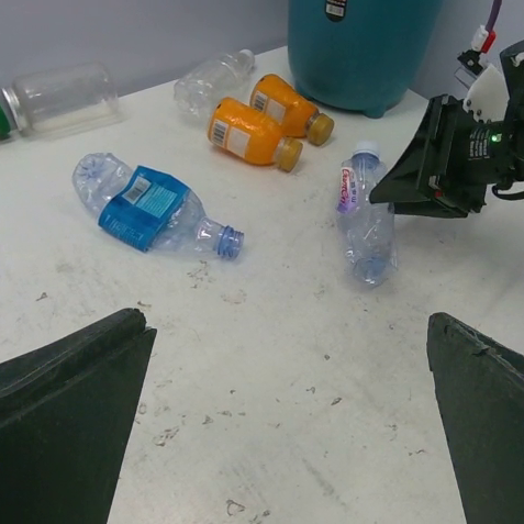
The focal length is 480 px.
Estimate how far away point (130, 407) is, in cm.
13.3
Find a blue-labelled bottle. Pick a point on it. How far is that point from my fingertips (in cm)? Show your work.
Where the fingertips would meet: pixel (285, 320), depth: about 14.9 cm
Blue-labelled bottle: pixel (144, 205), depth: about 52.0 cm
Forward = object depth - fingertip depth = 52.0 - 14.9 = 37.1 cm
Right of the fingertips: about -16.7 cm
Down from the fingertips: about -8.3 cm
Total distance = sqrt(forward^2 + right^2 + down^2) = sqrt(37.1^2 + (-16.7)^2 + (-8.3)^2) = 41.5 cm
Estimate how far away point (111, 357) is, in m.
0.12
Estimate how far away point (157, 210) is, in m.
0.52
